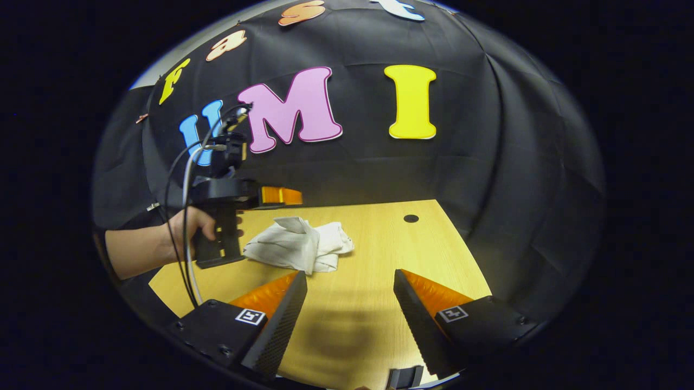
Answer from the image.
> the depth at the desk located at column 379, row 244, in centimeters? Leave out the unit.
49.5
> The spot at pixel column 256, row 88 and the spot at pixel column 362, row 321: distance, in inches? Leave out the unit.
33.4
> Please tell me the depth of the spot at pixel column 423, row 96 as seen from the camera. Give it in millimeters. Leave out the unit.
431
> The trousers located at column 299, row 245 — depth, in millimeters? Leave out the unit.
493
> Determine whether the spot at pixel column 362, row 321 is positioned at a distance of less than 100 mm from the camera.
no
